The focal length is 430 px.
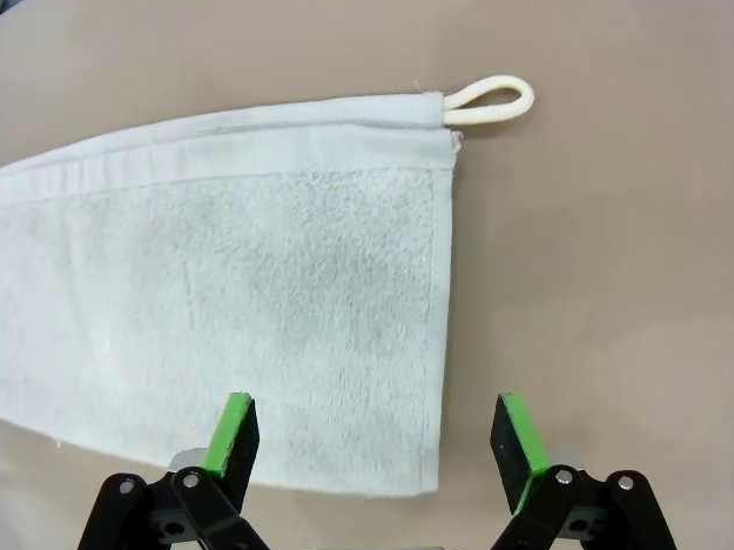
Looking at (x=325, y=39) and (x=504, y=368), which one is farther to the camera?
(x=504, y=368)

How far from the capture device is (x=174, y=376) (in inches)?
7.84

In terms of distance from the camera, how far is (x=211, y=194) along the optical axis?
174 mm

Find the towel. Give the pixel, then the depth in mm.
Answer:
[224, 309], 186 mm

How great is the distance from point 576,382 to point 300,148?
0.520 feet

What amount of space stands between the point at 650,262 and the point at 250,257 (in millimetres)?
175

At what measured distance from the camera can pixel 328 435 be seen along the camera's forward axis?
19.5 centimetres

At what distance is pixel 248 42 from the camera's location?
0.517ft

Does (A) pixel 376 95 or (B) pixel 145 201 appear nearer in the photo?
(A) pixel 376 95

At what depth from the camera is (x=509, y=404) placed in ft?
0.390

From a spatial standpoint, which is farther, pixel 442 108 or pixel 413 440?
pixel 413 440

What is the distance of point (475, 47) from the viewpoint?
14.8 cm

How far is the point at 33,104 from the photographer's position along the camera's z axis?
17.6 cm

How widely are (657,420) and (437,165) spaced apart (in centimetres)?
17.0

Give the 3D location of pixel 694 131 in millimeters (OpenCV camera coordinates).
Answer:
(145, -65, 141)

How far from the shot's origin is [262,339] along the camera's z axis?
18.7 cm

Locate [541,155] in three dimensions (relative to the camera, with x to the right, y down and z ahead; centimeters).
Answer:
(6.9, -4.7, 15.5)

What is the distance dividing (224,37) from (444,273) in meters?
0.139
